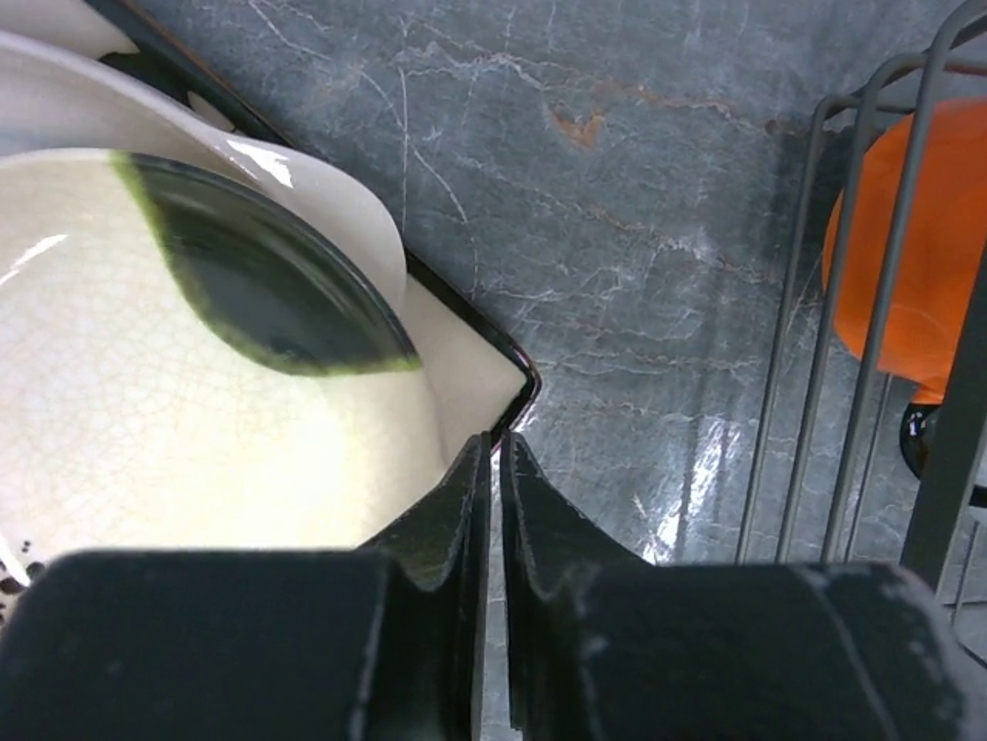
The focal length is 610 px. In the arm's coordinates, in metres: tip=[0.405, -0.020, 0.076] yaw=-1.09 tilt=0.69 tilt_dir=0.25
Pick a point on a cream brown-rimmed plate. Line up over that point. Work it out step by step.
Cream brown-rimmed plate: pixel (213, 386)
Spot straight below the gripper: (470, 401)
Gap right in the image ≈ -0.075 m
Gap up in the image ≈ 0.010 m
Image right, in the arm's axes = (cos(yaw), sin(yaw)) = (cos(-1.09), sin(-1.09)) = (0.462, -0.887)
Image up, in the arm's axes = (-sin(yaw), cos(yaw)) = (0.887, 0.462)
Move = gap right × image right + gap up × image up = -0.075 × (0.462, -0.887) + 0.010 × (0.887, 0.462) = (-0.026, 0.071) m
Goal = tip + move = (0.405, -0.020) + (-0.026, 0.071) = (0.379, 0.051) m
Distance to move = √((-0.026)² + 0.071²) = 0.076 m
Lined up before moving (within 0.02 m)? 0.076 ≥ 0.02, so no
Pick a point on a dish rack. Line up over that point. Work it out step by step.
Dish rack: pixel (944, 539)
Spot straight below the gripper: (470, 401)
Gap right in the image ≈ 0.081 m
Gap up in the image ≈ -0.009 m
Image right, in the arm's axes = (cos(yaw), sin(yaw)) = (cos(-1.09), sin(-1.09)) = (0.462, -0.887)
Image up, in the arm's axes = (-sin(yaw), cos(yaw)) = (0.887, 0.462)
Move = gap right × image right + gap up × image up = 0.081 × (0.462, -0.887) + (-0.009) × (0.887, 0.462) = (0.029, -0.076) m
Goal = tip + move = (0.405, -0.020) + (0.029, -0.076) = (0.434, -0.096) m
Distance to move = √(0.029² + (-0.076)²) = 0.081 m
Lined up before moving (within 0.02 m)? 0.081 ≥ 0.02, so no
